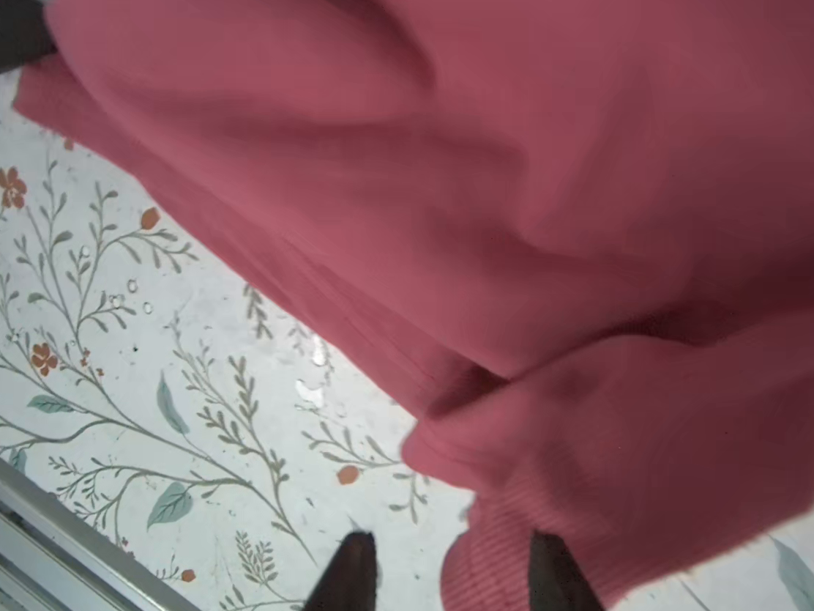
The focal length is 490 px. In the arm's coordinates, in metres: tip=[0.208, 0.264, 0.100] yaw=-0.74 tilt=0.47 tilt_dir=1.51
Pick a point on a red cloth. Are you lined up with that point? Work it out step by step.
Red cloth: at (607, 170)
Spot straight below the gripper: (503, 445)
Error right in the image ≈ 0.027 m
Error up in the image ≈ 0.075 m
Image right, in the arm's axes = (cos(yaw), sin(yaw)) = (cos(-0.74), sin(-0.74)) = (0.738, -0.674)
Image up, in the arm's axes = (-sin(yaw), cos(yaw)) = (0.674, 0.738)
Move = error right × image right + error up × image up = 0.027 × (0.738, -0.674) + 0.075 × (0.674, 0.738) = (0.070, 0.037) m
Target = tip + move = (0.208, 0.264) + (0.070, 0.037) = (0.278, 0.301) m
Length of the move = √(0.070² + 0.037²) = 0.079 m
Lined up (within 0.02 m)? 0.079 ≥ 0.02, so no
